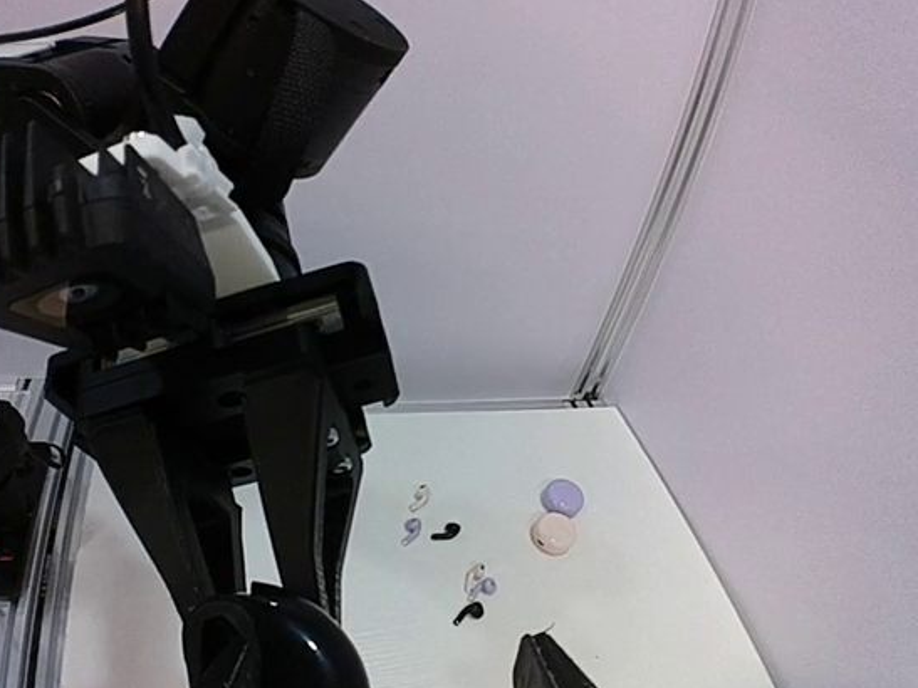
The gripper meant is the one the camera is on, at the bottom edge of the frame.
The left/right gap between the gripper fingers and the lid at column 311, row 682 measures 1.4 centimeters left.
